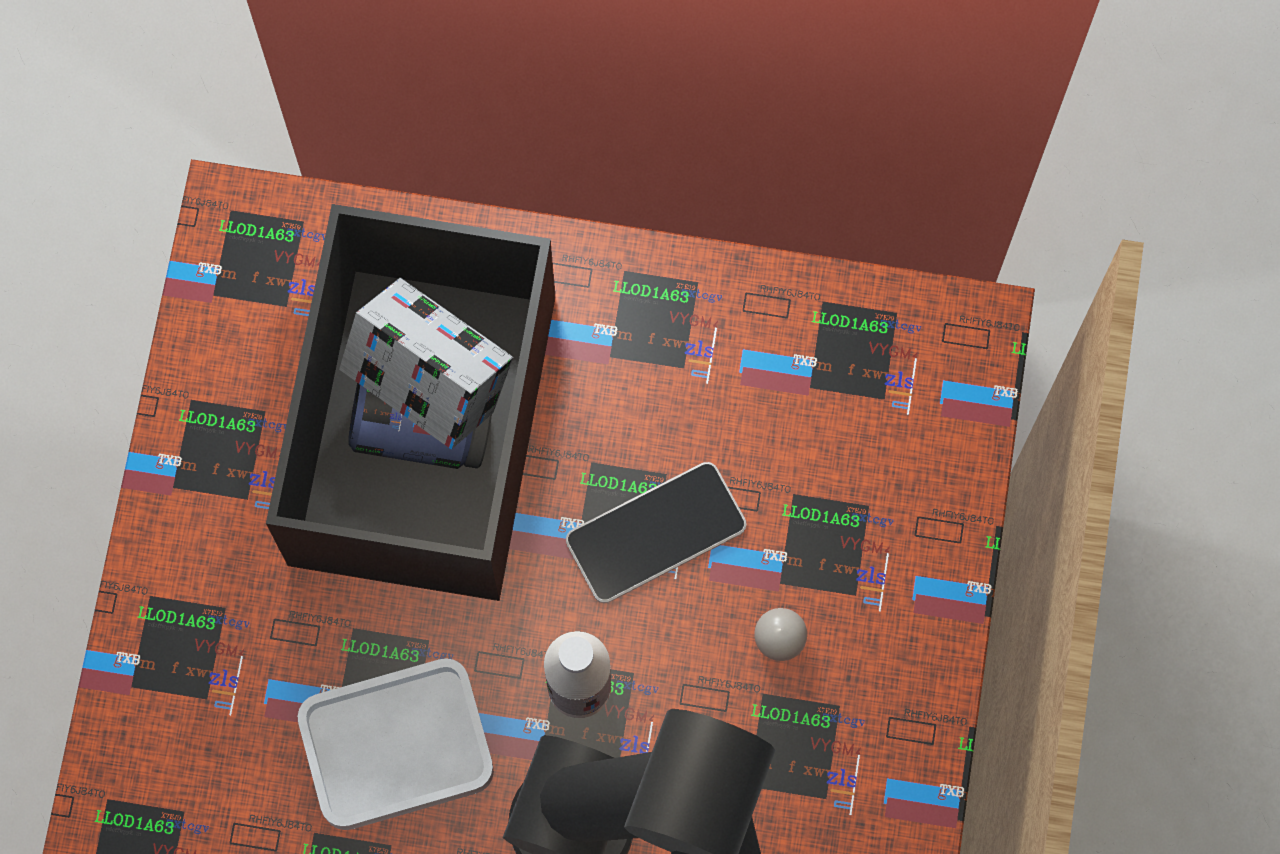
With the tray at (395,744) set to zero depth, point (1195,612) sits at 0.84 m.
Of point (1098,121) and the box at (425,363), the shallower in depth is the box at (425,363).
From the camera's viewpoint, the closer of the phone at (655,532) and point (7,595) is the phone at (655,532).
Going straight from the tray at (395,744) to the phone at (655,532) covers 0.31 m.
